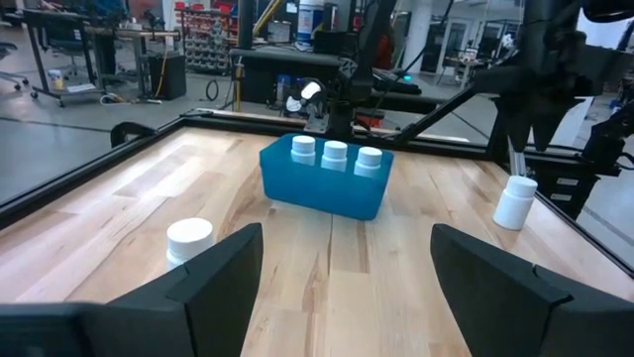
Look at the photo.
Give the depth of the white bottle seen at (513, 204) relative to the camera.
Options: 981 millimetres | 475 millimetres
475 millimetres
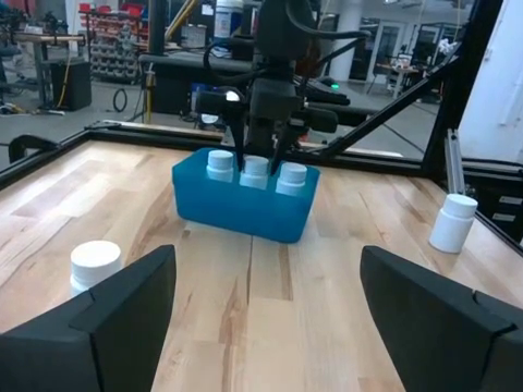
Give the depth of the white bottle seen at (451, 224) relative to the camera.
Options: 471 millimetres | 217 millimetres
471 millimetres
